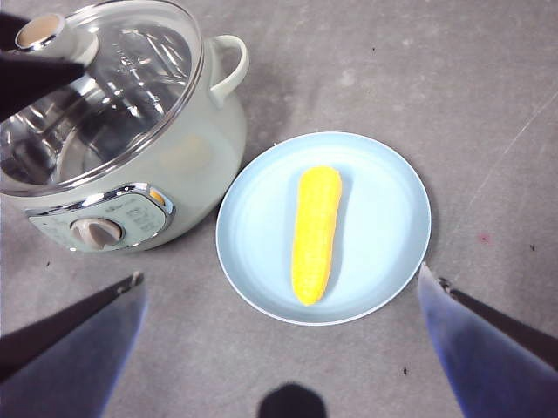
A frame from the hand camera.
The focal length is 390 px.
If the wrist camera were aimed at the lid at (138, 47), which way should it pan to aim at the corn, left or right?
right
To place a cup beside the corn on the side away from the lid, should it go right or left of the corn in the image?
right
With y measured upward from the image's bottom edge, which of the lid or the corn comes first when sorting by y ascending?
the corn
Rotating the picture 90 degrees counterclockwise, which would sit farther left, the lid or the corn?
the lid
